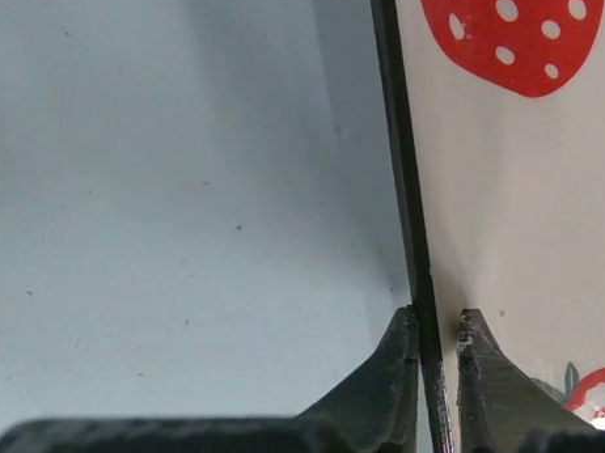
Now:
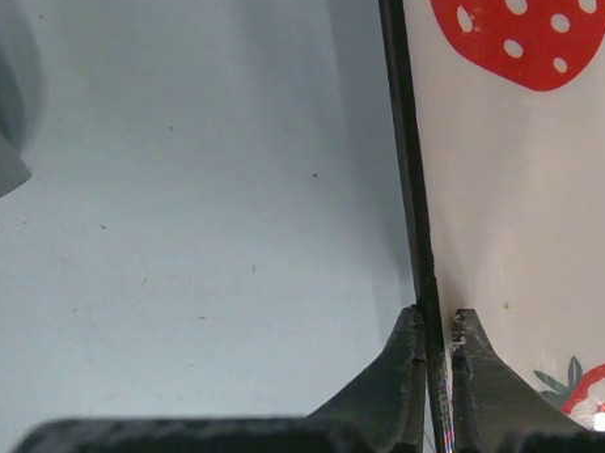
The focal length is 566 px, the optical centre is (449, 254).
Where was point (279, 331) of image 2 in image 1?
[218, 382]
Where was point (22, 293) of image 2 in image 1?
out of view
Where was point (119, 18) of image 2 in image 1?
[25, 89]
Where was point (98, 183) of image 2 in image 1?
[20, 251]
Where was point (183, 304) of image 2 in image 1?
[119, 363]
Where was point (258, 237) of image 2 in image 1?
[187, 292]
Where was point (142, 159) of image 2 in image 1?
[62, 224]
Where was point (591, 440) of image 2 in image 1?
on the gripper
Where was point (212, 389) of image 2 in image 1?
hidden
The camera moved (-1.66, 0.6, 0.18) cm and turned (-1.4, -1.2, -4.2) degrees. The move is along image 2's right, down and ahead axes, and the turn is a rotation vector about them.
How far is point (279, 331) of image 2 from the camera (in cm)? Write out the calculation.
Same point in image 1: (218, 382)
Lens distortion: small
Without the rotation = (218, 382) rotated by (1.4, 1.2, 4.2) degrees = (225, 350)
Shift in x = 225 - 279 = -54 px
Pixels from centre = 225 - 449 = -224 px
Depth = (focal length · move right - pixels from centre · move ahead) / shift = (566 · (-1.66) - (-224) · 0.18) / (-54) = (-939.56 - (-40.32)) / (-54) = -899.24 / (-54) = 16.7 cm
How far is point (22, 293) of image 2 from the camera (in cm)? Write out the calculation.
Same point in image 1: out of view, so can't triangulate
Depth ≈ 15.6 cm
